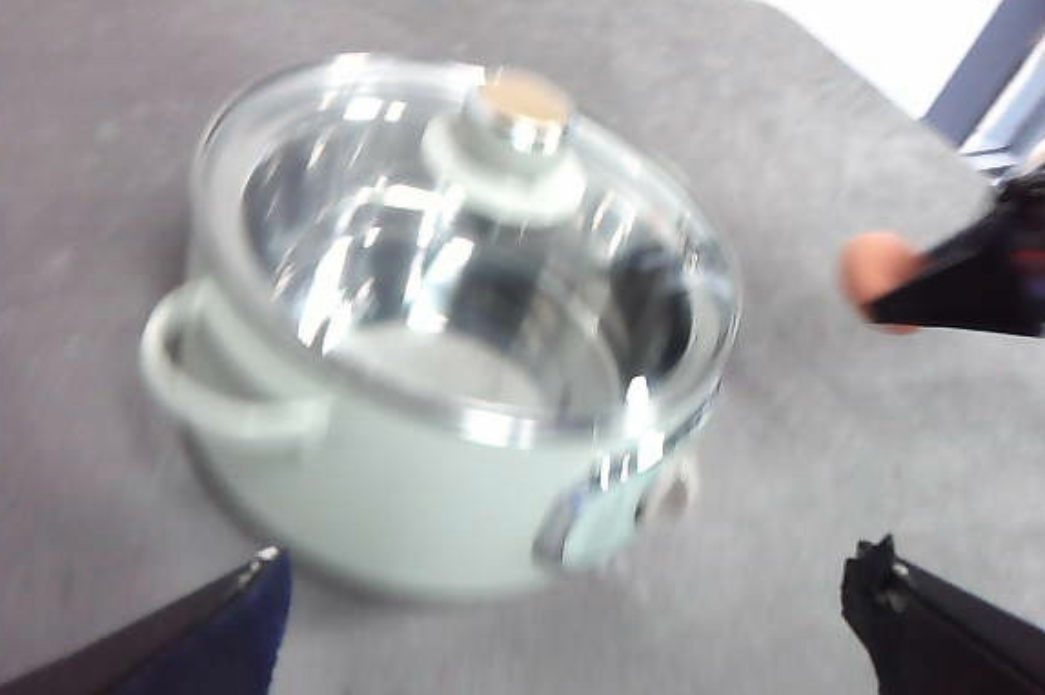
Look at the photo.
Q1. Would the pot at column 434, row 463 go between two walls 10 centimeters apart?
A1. no

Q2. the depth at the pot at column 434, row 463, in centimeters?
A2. 29.7

